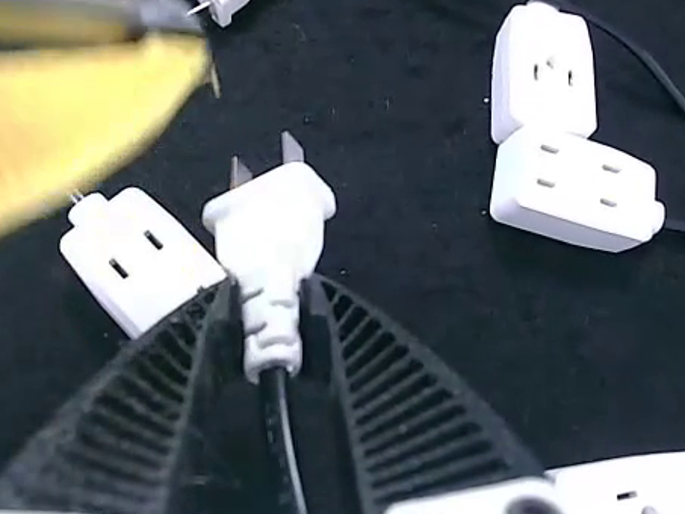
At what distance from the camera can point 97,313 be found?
19.7 cm

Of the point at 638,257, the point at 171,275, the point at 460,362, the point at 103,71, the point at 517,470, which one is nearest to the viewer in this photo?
the point at 517,470

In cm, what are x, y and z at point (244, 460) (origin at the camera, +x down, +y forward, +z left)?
(5.5, 19.0, 2.7)

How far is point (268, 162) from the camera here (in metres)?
0.222

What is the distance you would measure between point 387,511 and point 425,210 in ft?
0.505

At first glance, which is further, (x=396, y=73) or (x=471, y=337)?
(x=396, y=73)

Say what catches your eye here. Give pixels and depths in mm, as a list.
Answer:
- white plug [269, 227]: 127 mm
- small socket [138, 256]: 185 mm

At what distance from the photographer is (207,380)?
0.351 feet

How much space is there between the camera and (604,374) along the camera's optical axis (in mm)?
221

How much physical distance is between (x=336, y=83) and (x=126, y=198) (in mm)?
86

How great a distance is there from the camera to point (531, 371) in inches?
8.54

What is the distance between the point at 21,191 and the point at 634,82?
0.235m

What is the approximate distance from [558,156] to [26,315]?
0.166 metres

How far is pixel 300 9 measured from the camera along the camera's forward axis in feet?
0.793

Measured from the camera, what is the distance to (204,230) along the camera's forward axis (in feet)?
0.691

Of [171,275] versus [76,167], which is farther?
[171,275]

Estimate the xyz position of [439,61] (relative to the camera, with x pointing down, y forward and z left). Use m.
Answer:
(-0.071, 0.246, -0.035)

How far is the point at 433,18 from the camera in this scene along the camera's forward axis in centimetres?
25.1
